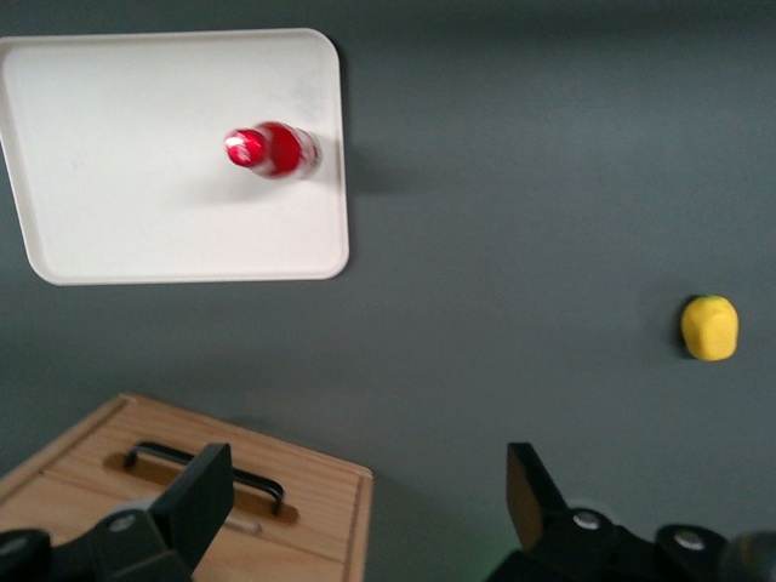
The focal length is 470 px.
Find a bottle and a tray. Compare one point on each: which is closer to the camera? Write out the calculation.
Bottle: at (275, 150), depth ~ 38.0 cm
Tray: at (130, 194), depth ~ 53.2 cm
Compare the depths: 38.0 < 53.2
Answer: bottle
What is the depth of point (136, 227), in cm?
54.1
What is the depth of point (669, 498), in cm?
63.1
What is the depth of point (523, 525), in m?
0.120
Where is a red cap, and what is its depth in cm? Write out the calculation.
Pixel: (246, 144)
Opposite edges: (226, 147), (267, 147)
Apparent span = 267 - 226 = 41 px
Real span ~ 3.0 cm
Depth = focal length * real span / apparent span = 470 * 3.0 / 41 = 34.4 cm
